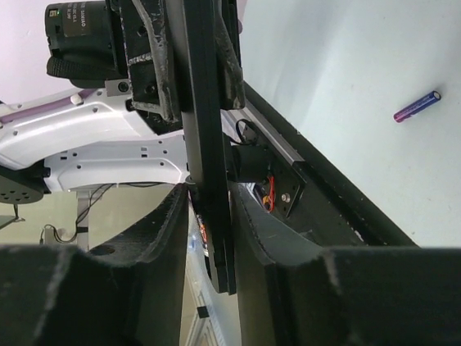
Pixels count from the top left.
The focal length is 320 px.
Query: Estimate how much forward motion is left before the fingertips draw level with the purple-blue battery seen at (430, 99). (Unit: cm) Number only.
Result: 13.1
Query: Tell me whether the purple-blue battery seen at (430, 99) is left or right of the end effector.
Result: right
